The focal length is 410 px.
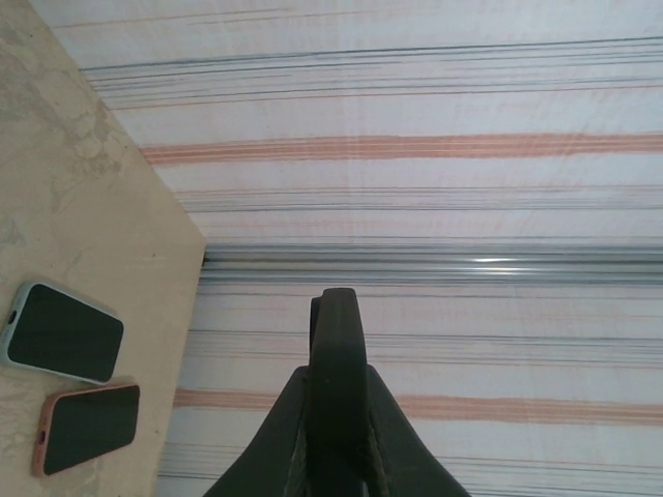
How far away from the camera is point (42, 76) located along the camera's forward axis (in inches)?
14.89

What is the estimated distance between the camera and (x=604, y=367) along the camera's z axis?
0.665 metres

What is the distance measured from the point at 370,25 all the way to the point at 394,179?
0.777ft

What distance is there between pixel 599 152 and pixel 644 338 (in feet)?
1.253

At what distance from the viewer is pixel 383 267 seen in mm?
765

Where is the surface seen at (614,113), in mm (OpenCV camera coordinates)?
(323, -149, 448)

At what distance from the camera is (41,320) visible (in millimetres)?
365

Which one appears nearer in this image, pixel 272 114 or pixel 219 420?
pixel 272 114

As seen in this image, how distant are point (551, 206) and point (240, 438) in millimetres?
615

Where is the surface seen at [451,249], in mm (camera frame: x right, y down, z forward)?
(226, 6, 737)

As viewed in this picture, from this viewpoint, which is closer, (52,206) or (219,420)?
(52,206)

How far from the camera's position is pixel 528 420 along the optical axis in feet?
2.095

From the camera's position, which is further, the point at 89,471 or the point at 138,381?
the point at 138,381

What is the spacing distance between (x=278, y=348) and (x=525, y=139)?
1.682 ft

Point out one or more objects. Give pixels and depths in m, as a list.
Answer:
- pink case (88,427): 0.423 m
- pale case (64,331): 0.391 m

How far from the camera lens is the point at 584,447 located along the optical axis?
24.22 inches

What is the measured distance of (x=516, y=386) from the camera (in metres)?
0.663

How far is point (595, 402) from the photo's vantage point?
2.108ft
